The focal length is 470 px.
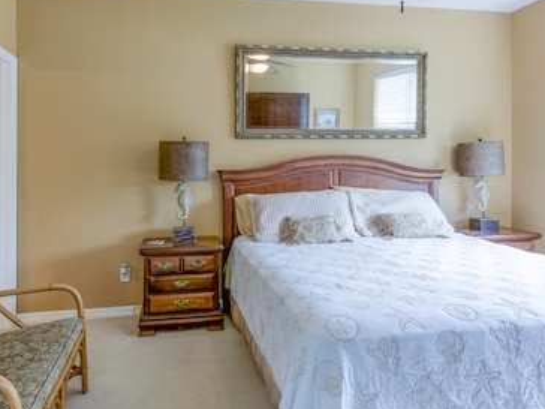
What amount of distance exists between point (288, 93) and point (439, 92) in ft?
4.82

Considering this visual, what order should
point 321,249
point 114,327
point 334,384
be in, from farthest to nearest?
1. point 114,327
2. point 321,249
3. point 334,384

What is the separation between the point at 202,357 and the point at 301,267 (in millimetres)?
1037

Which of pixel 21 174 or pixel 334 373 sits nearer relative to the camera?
pixel 334 373

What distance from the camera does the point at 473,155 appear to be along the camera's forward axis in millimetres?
4079

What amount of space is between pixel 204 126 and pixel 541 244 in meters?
3.18

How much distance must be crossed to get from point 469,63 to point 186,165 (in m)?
2.86

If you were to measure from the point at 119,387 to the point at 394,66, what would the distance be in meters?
3.39

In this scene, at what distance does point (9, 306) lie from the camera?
379 centimetres

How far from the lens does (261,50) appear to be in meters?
4.02

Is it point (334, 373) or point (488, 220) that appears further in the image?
point (488, 220)

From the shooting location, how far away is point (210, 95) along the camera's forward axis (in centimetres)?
402

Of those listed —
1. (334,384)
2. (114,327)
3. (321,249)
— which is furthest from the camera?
(114,327)

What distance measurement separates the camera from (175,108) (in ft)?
13.1

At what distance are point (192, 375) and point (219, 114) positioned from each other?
2.11 meters

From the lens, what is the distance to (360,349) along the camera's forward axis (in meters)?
1.66

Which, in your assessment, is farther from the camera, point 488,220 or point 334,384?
point 488,220

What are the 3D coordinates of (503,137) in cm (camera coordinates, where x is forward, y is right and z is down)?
(449, 226, -66)

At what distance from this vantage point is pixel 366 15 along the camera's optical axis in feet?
13.8

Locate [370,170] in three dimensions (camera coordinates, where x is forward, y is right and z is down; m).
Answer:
(4.19, 0.88, -0.31)

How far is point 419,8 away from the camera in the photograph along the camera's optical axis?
4285mm

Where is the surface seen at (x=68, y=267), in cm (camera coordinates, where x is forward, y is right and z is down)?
(393, -163, 50)

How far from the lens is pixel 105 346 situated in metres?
3.40
